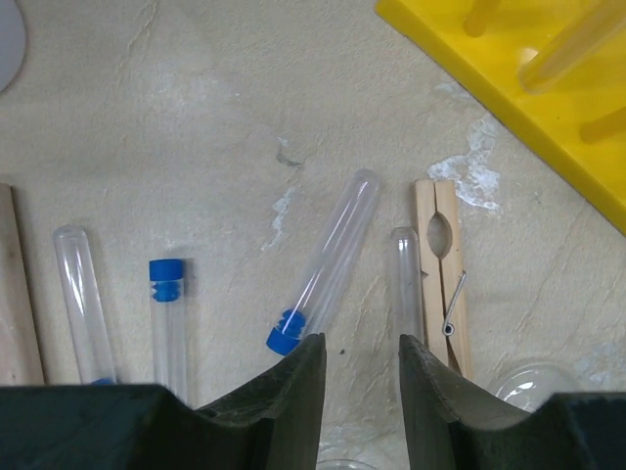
Prompt: If I want a cropped picture showing the wooden stick seen at (2,278) without the blue cap seen at (163,268), should I cut from the left or right side?
[1] right
[2] left
Response: [1]

Prompt: To slide the blue cap seen at (163,268) toward the centre of the photo, which side of it should I push, right or left?
[1] right
[2] left
Response: [2]

Prompt: Going to the wooden stick seen at (2,278) and then back again, does the gripper move leftward first, in the camera's view?
[1] yes
[2] no
Response: [1]

